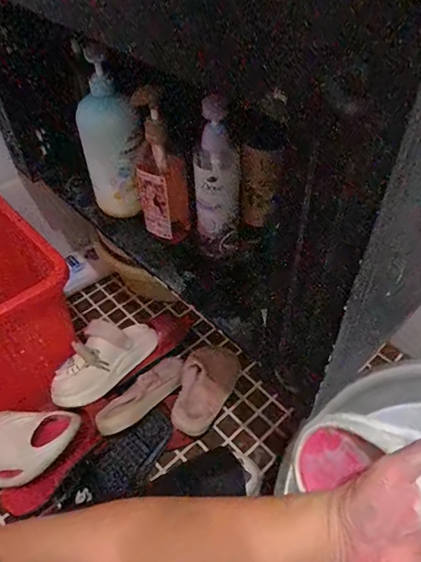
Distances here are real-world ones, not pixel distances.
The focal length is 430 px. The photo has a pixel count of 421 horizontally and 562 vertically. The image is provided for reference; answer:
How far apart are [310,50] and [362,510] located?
52.4 cm

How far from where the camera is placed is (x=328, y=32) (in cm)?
55.2

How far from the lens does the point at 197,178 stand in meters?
0.60

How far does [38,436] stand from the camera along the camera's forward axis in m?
0.68

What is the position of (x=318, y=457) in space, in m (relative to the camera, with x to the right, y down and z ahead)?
(0.104, 0.169, 0.411)

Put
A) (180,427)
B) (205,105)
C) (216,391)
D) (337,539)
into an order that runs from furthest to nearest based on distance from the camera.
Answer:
1. (216,391)
2. (180,427)
3. (205,105)
4. (337,539)

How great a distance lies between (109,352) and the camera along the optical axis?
0.83 m

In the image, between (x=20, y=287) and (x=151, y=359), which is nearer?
(x=20, y=287)

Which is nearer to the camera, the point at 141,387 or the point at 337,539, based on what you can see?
the point at 337,539

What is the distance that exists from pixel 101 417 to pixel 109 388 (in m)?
0.07

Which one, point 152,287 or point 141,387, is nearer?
point 141,387

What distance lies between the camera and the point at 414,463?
11.58 inches

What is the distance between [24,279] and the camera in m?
0.66

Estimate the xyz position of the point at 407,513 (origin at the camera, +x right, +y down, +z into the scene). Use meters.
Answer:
(0.138, 0.162, 0.298)

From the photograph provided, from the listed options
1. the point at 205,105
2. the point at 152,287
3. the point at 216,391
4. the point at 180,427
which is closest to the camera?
the point at 205,105

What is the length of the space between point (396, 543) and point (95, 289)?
90.1 centimetres

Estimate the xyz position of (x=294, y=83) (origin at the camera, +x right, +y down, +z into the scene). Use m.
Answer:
(0.113, -0.265, 0.585)

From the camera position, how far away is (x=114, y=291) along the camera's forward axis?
107.6cm

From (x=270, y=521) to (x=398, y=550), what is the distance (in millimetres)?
93

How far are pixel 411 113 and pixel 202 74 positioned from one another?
1.117 feet

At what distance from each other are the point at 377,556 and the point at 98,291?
89.3cm

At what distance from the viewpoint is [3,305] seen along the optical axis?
64.1cm

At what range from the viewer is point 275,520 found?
0.30 m
